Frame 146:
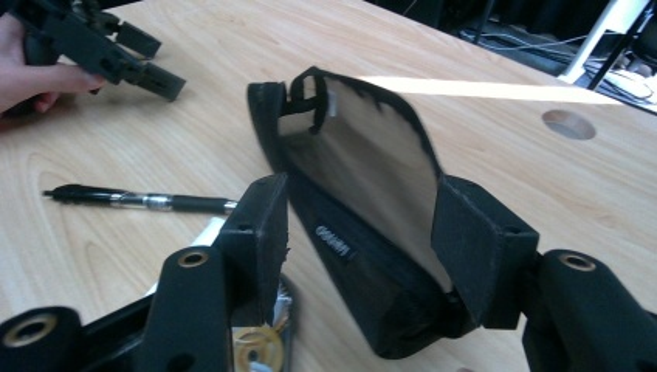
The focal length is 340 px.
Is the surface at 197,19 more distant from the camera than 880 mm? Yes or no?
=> no
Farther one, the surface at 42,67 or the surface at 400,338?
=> surface at 42,67
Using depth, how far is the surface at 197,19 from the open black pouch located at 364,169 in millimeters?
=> 350
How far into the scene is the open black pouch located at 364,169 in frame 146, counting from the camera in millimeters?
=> 277
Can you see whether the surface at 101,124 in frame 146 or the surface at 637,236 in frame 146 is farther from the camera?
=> surface at 101,124 in frame 146
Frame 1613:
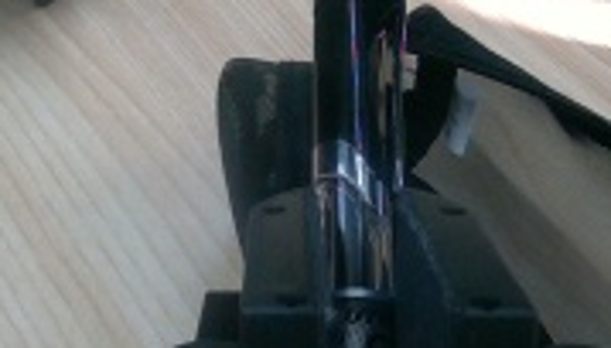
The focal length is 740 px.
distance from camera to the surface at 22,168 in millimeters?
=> 226
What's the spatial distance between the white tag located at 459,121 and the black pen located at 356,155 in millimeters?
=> 96
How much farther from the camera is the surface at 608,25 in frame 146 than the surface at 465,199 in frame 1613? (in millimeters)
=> 1141
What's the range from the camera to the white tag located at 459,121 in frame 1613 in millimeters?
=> 204
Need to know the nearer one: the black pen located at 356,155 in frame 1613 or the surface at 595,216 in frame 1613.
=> black pen located at 356,155 in frame 1613
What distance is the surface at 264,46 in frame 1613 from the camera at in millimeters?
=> 268
